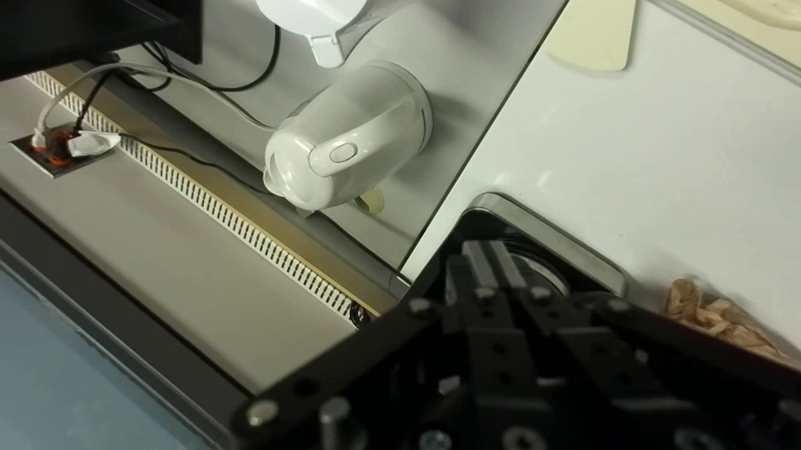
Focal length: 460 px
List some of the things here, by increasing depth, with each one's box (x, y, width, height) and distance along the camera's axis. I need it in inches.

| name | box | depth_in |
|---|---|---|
| cream cutting board | [544, 0, 92, 71] | 15.7 |
| crumpled brown paper | [664, 279, 137, 90] | 17.1 |
| white electric kettle | [263, 62, 169, 149] | 20.5 |

